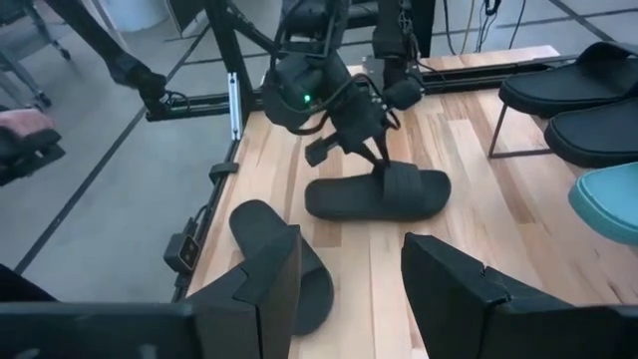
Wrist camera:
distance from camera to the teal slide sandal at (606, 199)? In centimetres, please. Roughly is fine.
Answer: 29 cm
